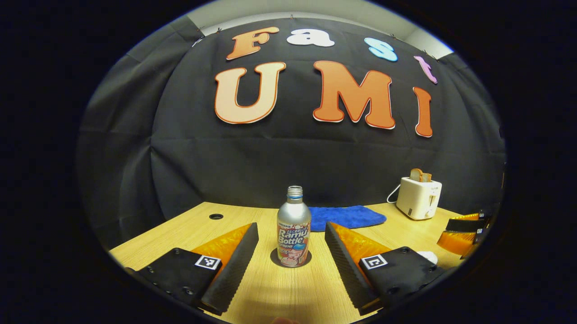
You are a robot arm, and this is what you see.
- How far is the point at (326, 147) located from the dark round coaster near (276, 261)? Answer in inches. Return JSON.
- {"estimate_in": 17.3}
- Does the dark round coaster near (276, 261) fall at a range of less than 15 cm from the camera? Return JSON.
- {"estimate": false}
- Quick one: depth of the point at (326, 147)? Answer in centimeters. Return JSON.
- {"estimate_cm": 51.0}
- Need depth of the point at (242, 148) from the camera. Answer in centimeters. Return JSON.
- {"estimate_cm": 51.7}
